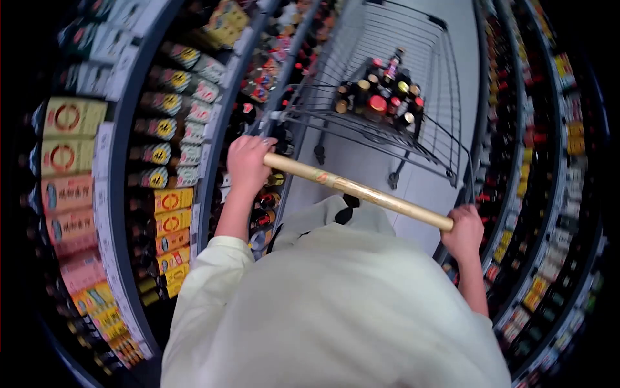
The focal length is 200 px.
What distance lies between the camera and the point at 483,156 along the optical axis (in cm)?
92.2

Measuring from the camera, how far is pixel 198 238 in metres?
0.564

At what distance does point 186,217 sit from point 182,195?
0.068 m

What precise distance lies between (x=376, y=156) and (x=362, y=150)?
99 mm

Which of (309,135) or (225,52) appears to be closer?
(225,52)

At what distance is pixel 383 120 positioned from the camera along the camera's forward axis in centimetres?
79.9

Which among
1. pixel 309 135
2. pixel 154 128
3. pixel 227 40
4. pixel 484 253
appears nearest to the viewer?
pixel 154 128

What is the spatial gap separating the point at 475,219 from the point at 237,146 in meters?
0.483

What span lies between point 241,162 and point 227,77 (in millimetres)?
324

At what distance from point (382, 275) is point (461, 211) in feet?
0.909

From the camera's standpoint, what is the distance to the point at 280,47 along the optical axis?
2.233 ft

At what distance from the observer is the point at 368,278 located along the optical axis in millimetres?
169

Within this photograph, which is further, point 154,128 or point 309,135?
point 309,135

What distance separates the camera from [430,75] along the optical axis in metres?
0.665

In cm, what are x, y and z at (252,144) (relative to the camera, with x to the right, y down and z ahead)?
(-11.3, -8.4, 34.0)

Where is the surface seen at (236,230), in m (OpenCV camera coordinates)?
(-0.145, 0.073, 0.339)

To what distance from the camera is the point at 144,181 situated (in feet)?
1.094

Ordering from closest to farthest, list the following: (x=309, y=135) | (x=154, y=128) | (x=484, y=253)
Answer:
1. (x=154, y=128)
2. (x=484, y=253)
3. (x=309, y=135)

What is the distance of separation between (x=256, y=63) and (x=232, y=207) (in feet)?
1.919

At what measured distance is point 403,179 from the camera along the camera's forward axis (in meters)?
1.146

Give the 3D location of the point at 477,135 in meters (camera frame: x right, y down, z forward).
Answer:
(1.180, -0.404, 1.037)

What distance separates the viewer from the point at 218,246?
0.305 m

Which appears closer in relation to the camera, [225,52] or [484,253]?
[225,52]
